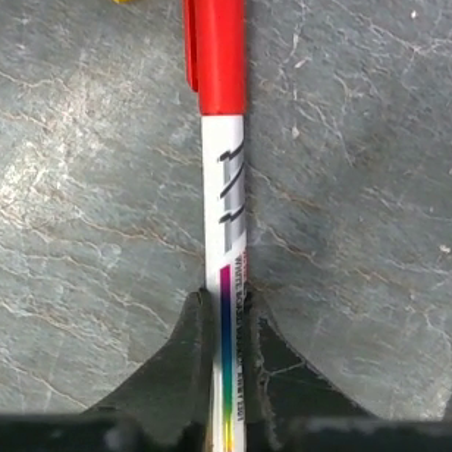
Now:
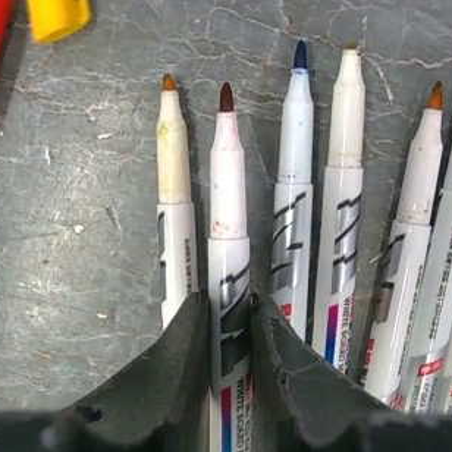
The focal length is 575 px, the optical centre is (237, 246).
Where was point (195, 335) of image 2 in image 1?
on the gripper
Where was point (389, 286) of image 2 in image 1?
out of view
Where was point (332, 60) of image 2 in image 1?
out of view
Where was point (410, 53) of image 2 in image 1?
out of view
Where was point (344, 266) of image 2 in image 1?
out of view
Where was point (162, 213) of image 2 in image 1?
out of view
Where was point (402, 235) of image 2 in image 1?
out of view
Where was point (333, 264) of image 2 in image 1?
out of view
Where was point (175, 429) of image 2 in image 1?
on the gripper
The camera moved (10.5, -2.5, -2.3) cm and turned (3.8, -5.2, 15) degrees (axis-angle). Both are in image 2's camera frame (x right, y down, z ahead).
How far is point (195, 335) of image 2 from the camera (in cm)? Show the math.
In image 1: it moves with the camera, so can't triangulate
Estimated depth ≈ 11.2 cm
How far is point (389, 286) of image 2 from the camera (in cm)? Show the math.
In image 1: out of view, so can't triangulate
Estimated depth ≈ 15.0 cm
